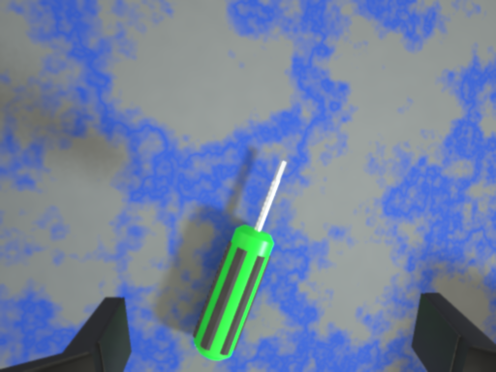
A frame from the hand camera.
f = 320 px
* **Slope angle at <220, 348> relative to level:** 8°
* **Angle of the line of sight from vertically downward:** 14°
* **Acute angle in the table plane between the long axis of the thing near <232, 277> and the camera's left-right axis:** 68°
